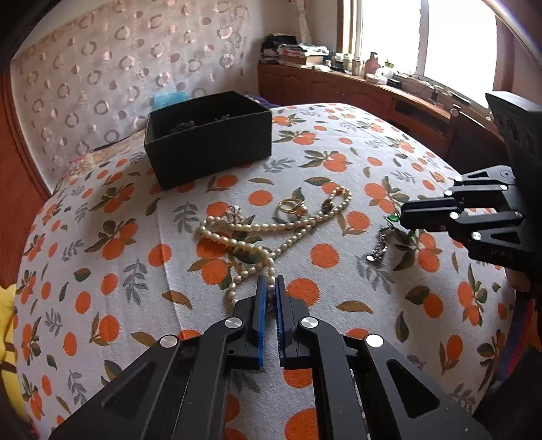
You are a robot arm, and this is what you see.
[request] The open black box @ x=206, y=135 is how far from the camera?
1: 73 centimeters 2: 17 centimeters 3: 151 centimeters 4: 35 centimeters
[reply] 2
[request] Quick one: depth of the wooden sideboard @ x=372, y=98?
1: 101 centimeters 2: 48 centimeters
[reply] 1
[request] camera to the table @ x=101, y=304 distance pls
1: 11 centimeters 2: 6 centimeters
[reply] 1
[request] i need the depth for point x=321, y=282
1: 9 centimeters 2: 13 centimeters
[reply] 2
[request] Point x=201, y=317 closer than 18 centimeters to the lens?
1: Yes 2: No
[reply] 1
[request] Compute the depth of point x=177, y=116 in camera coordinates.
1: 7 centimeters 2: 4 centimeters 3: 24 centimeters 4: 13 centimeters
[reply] 3
